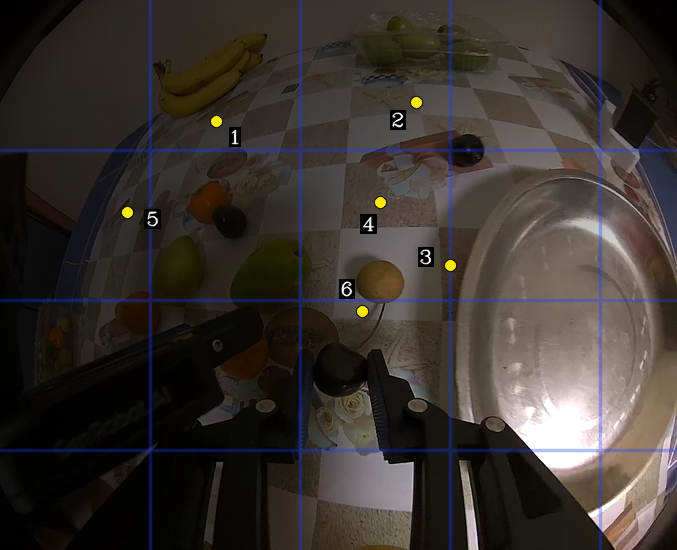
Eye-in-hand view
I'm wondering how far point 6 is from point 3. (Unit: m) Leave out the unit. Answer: 0.062
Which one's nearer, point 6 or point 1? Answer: point 6
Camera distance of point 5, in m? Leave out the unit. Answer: 0.280
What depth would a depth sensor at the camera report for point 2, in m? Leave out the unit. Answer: 0.194
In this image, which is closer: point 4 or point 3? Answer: point 3
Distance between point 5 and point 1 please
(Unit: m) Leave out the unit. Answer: 0.186
